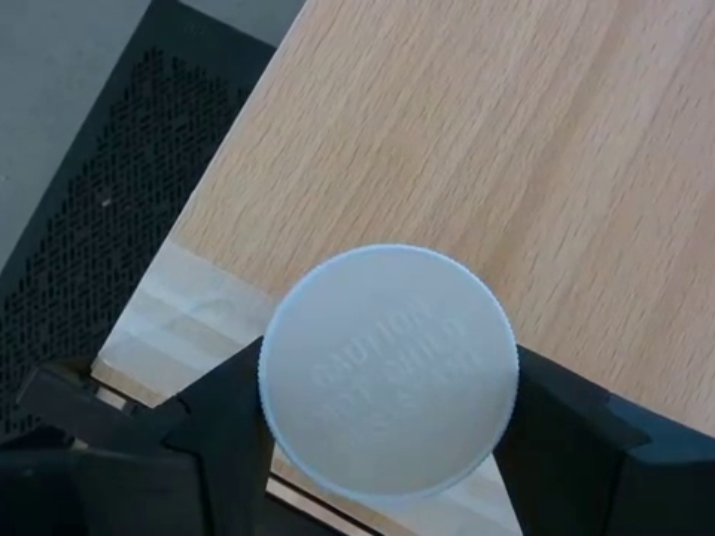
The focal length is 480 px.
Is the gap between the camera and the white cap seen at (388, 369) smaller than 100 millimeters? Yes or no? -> yes
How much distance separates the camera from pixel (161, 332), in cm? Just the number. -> 15
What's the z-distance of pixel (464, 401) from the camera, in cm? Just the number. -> 8
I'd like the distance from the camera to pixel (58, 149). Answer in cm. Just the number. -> 113
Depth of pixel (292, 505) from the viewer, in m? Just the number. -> 0.15
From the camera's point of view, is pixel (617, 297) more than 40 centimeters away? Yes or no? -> no
